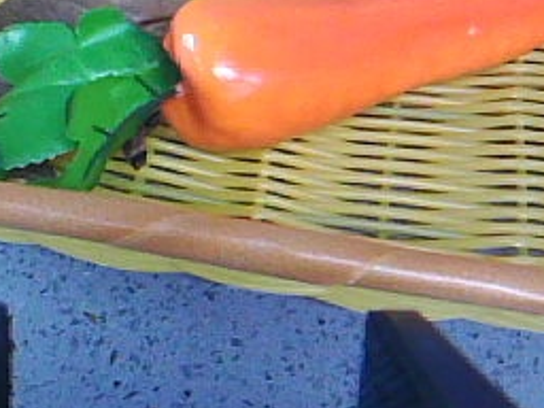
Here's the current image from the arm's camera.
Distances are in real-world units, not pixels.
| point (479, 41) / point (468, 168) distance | 4 centimetres. |
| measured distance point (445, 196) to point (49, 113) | 11 centimetres. |
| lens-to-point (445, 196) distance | 29 centimetres. |
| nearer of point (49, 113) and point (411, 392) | Point (411, 392). |
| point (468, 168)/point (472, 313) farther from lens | Point (468, 168). |
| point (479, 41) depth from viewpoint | 30 centimetres. |
